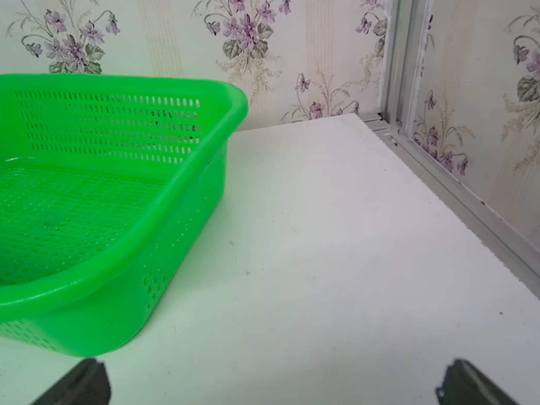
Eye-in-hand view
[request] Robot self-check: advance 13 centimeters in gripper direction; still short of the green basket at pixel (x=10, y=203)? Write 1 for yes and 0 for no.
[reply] 1
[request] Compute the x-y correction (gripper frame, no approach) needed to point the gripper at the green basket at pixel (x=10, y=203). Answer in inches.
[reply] 11 inches left, then 4 inches down
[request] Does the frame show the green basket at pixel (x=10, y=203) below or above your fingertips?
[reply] above
